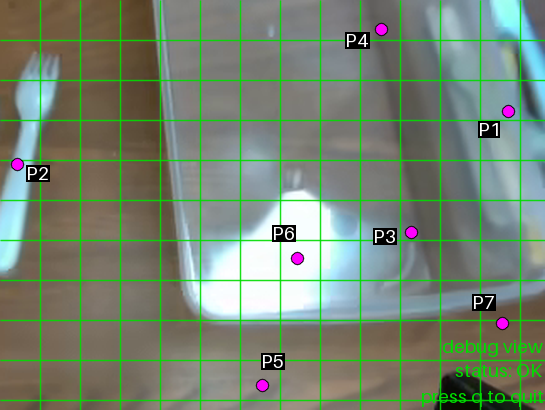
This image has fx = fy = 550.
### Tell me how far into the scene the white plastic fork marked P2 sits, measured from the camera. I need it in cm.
approximately 33.9 centimeters

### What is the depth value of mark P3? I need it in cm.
approximately 39.0 centimeters

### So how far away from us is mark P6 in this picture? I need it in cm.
approximately 36.6 centimeters

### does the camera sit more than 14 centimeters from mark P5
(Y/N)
Y

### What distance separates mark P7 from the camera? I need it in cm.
approximately 38.5 centimeters

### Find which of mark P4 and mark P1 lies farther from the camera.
mark P4

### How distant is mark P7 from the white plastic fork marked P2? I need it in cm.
approximately 33.4 centimeters

